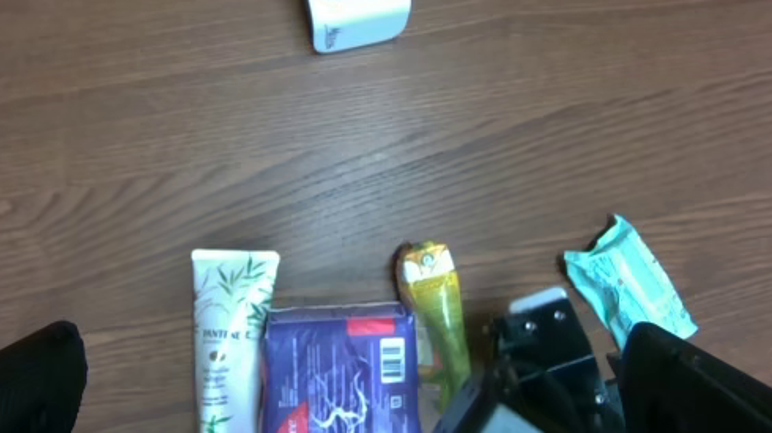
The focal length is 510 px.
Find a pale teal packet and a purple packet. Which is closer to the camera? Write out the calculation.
Pale teal packet: pixel (616, 273), depth ≈ 46.6 cm
Purple packet: pixel (339, 348), depth ≈ 39.2 cm
Depths: 39.2 < 46.6
Closer to the camera: purple packet
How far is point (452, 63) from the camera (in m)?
0.501
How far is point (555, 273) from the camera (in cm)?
47.6
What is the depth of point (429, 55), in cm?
50.0
